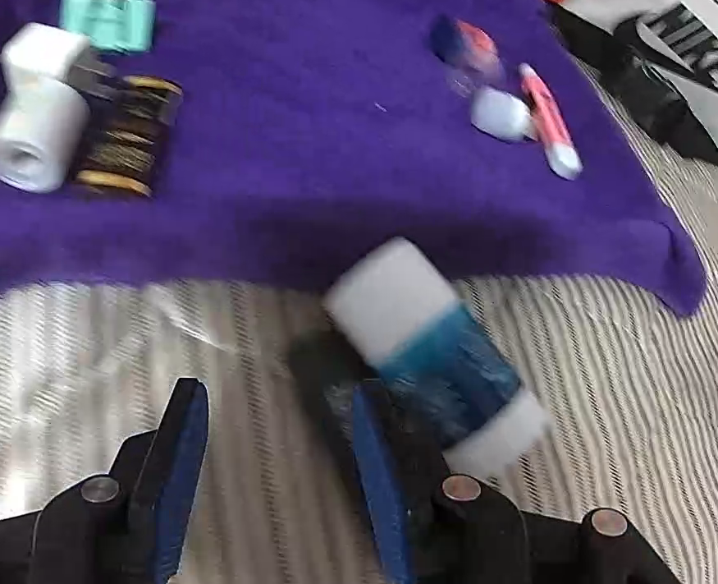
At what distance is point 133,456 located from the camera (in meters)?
0.086

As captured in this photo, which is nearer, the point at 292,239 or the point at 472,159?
the point at 292,239

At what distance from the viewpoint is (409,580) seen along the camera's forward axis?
6.8cm

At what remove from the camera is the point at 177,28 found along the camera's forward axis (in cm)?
21.5

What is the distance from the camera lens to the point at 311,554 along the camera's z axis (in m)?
0.136

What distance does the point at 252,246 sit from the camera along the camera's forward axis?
14.6 centimetres

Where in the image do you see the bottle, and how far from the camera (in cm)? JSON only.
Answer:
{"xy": [440, 352], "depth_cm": 14.6}

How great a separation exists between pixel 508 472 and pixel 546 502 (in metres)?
0.022

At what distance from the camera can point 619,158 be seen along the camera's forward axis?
0.810ft

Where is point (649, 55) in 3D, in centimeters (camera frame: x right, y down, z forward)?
(26.6, -19.9, 35.7)

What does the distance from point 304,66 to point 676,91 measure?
306 millimetres

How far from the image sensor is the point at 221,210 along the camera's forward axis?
0.449ft

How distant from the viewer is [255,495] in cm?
13.9

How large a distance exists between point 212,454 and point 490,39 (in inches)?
10.75

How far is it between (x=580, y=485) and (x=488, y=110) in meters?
0.179

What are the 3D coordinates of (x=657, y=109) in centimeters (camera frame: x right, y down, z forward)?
(24.8, -13.9, 33.7)

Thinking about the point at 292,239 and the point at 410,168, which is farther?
the point at 410,168

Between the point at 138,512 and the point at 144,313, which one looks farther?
the point at 144,313
